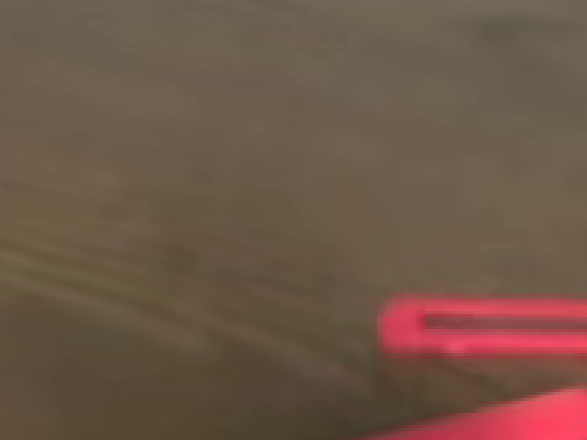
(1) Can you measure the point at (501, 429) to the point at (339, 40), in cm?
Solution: Roughly 26.6 centimeters in a straight line.
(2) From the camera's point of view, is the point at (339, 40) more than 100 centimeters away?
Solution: No
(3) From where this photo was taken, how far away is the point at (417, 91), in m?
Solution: Close to 0.498 meters.
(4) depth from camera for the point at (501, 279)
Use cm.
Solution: It's 41.5 centimeters away.
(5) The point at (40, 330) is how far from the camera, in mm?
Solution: The camera is 388 millimeters from the point at (40, 330).
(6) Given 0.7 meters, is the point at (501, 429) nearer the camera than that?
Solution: Yes
